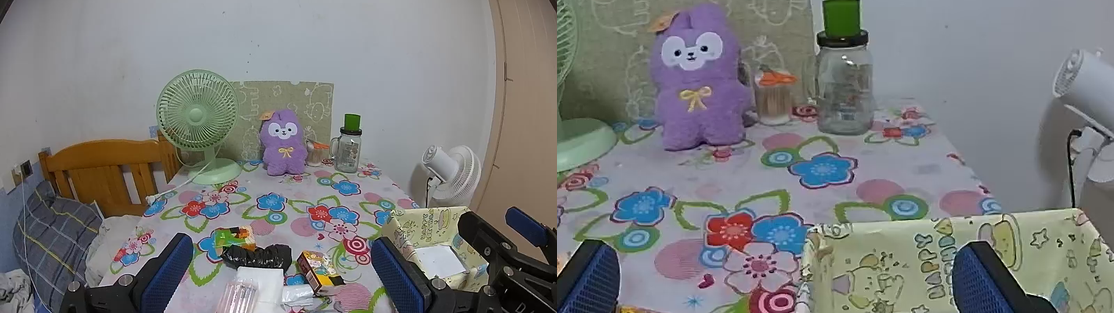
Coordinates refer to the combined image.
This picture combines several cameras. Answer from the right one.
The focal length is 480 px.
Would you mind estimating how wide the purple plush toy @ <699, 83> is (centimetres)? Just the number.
12.6
